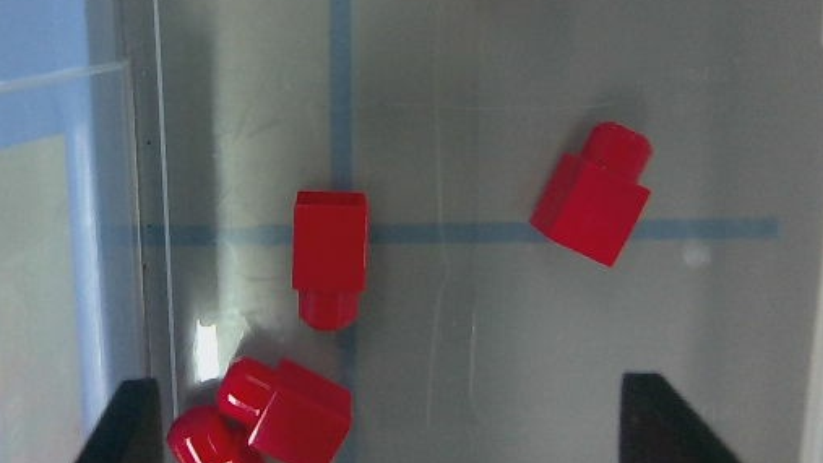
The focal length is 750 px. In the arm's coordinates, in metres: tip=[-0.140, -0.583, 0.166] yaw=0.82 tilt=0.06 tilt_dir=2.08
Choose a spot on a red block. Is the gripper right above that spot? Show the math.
Red block: at (330, 250)
Spot straight below the gripper: (353, 237)
Error right in the image ≈ -0.010 m
Error up in the image ≈ -0.005 m
Image right, in the arm's axes = (cos(yaw), sin(yaw)) = (cos(0.82), sin(0.82)) = (0.682, 0.731)
Image up, in the arm's axes = (-sin(yaw), cos(yaw)) = (-0.731, 0.682)
Move = error right × image right + error up × image up = -0.010 × (0.682, 0.731) + (-0.005) × (-0.731, 0.682) = (-0.003, -0.011) m
New position = tip + move = (-0.140, -0.583) + (-0.003, -0.011) = (-0.143, -0.594) m
Length of the move = √((-0.003)² + (-0.011)²) = 0.011 m
Lined up (within 0.02 m)? 0.011 < 0.02, so yes
